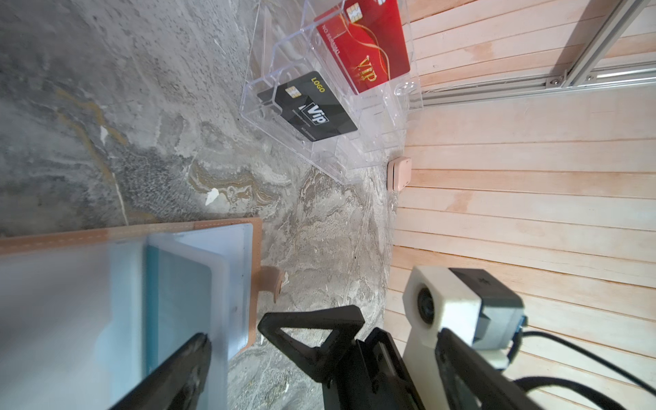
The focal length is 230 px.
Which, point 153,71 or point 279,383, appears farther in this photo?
point 279,383

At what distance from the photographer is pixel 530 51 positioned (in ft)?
1.72

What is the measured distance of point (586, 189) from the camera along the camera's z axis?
55.1 cm

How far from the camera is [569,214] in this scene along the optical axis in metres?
0.56

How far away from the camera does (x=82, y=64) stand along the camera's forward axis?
98 millimetres

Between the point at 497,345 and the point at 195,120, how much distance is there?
0.667 ft

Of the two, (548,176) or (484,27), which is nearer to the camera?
(484,27)

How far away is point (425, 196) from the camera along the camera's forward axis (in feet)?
2.34

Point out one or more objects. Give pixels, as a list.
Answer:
- teal card (177, 301)

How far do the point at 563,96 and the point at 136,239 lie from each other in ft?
2.92

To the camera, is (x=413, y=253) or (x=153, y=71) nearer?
(x=153, y=71)

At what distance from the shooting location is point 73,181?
99 mm

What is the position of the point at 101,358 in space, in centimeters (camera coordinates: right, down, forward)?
(-10.5, 6.6, 10.9)

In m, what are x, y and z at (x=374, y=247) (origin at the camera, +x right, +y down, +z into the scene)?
(0.116, 0.079, 0.511)

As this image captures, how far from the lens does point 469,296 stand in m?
0.12

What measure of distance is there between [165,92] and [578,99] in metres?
0.86

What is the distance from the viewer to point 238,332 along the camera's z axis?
7.21 inches

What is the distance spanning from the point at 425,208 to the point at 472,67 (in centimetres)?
36.4
